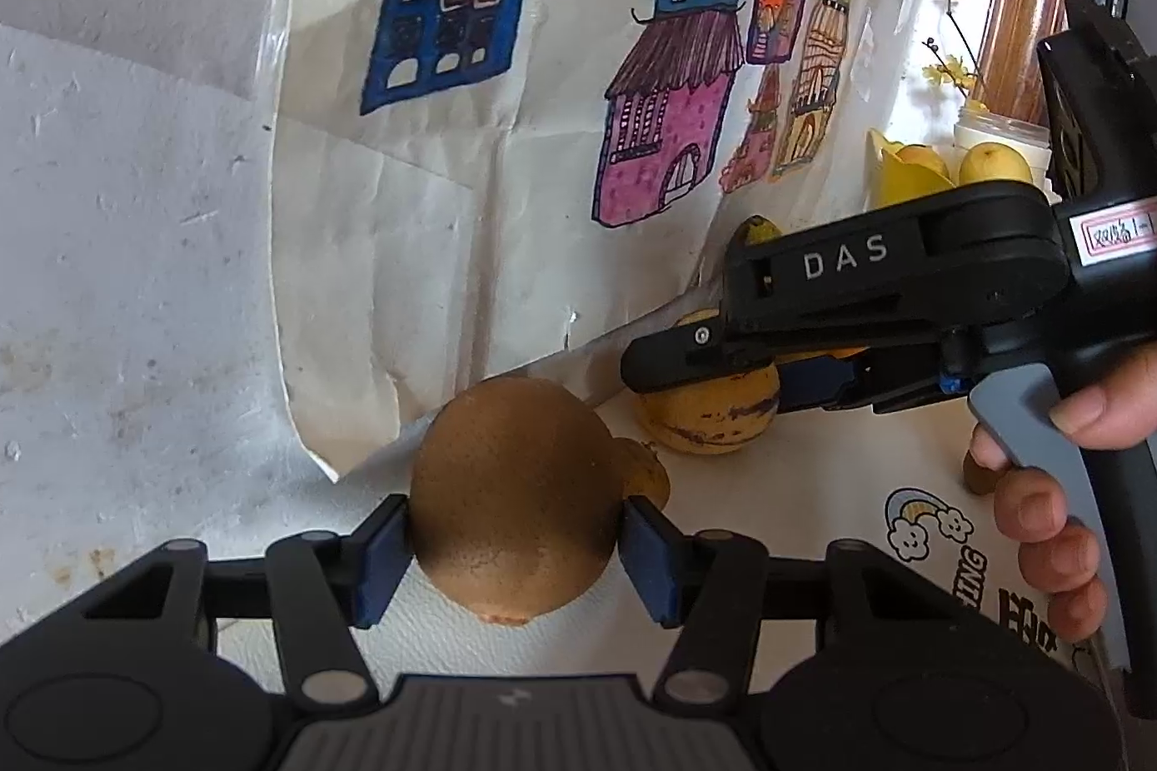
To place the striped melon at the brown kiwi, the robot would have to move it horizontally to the left in the image.
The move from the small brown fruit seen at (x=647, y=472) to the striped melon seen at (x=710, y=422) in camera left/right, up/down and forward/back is 1 inch right, 0 inches up and 1 inch forward.
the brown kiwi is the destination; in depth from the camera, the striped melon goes closer
